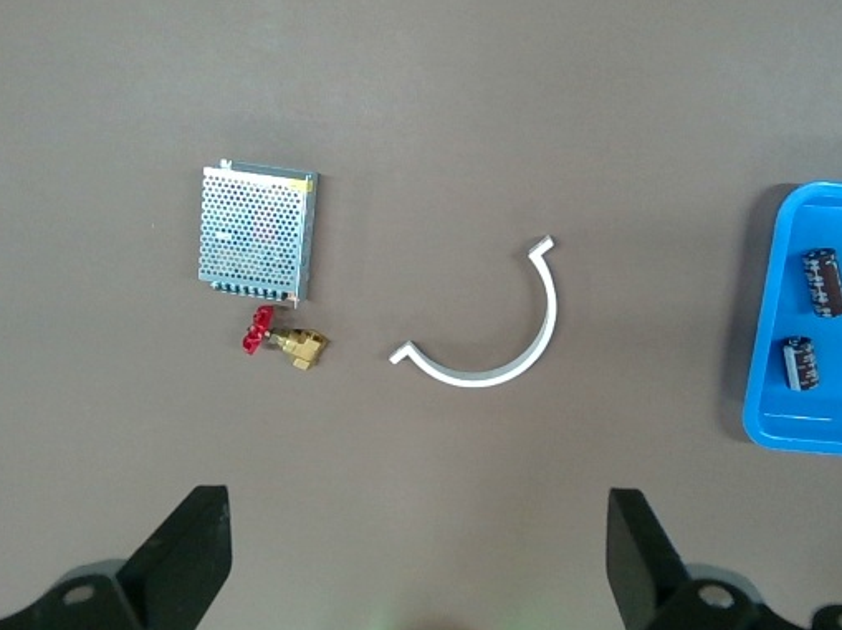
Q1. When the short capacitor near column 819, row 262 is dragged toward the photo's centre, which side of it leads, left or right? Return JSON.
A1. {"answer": "left"}

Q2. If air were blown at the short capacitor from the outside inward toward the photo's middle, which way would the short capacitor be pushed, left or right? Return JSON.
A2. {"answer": "left"}

